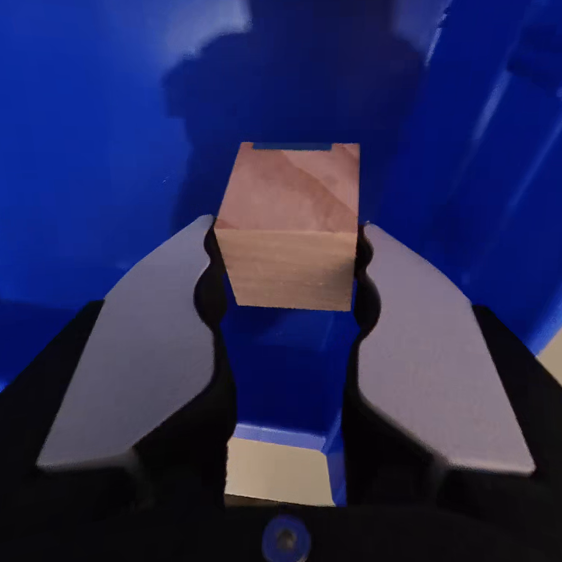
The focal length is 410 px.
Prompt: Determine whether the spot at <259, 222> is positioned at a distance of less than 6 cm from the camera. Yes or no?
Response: No.

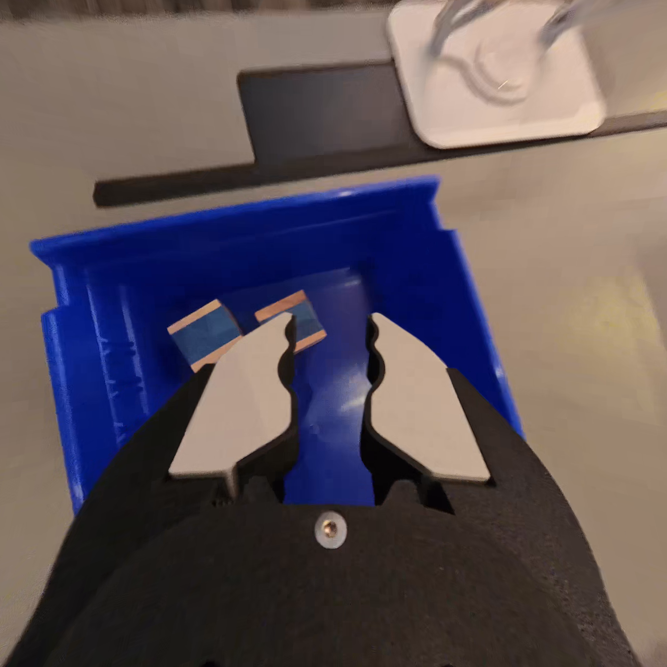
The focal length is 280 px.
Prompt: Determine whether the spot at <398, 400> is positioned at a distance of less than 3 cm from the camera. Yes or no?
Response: No.

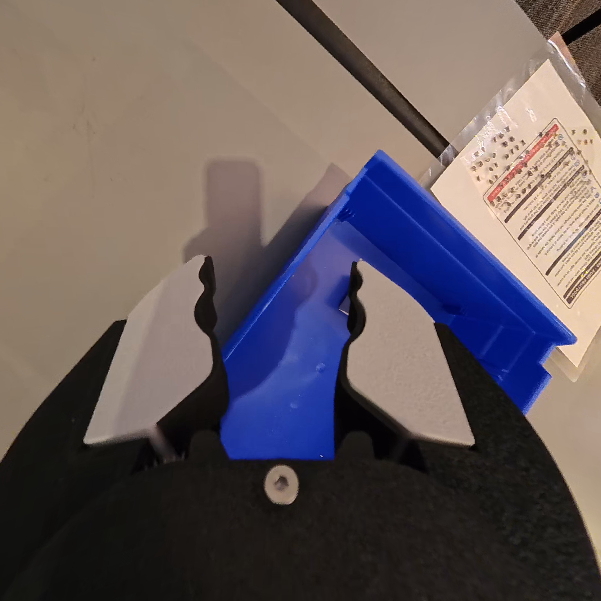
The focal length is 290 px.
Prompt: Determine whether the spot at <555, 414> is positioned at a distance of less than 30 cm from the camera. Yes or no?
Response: No.

